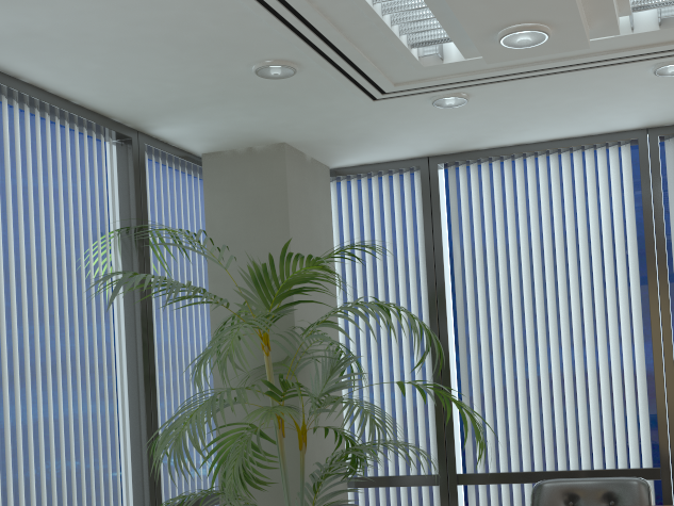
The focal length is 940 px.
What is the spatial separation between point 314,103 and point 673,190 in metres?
2.54

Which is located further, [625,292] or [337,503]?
[625,292]

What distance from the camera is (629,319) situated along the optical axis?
620 cm

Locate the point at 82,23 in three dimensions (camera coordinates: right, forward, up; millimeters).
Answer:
(-1072, 4205, 961)

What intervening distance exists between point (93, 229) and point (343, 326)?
212 centimetres

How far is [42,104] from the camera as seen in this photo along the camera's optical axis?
5071mm

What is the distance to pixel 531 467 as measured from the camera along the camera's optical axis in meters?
6.38

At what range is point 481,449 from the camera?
543 centimetres

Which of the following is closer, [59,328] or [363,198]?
[59,328]

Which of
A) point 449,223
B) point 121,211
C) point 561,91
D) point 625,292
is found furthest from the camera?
point 449,223

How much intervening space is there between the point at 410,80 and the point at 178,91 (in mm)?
1224

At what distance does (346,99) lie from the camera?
212 inches

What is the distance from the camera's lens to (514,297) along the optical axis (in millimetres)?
6534

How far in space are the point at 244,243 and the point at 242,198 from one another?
30 cm

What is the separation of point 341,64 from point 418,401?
282 centimetres

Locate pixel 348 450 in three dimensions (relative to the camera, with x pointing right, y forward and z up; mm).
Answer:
(63, 5085, -1079)

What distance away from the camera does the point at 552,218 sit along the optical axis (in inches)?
258

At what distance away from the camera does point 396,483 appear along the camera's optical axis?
21.6ft

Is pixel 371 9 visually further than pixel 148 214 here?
No

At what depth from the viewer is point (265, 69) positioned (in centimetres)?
477

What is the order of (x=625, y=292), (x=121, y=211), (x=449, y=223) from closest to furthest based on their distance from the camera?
(x=121, y=211) < (x=625, y=292) < (x=449, y=223)

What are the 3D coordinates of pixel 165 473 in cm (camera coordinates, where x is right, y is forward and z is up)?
(-108, 593, -139)

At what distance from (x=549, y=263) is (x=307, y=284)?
169 centimetres
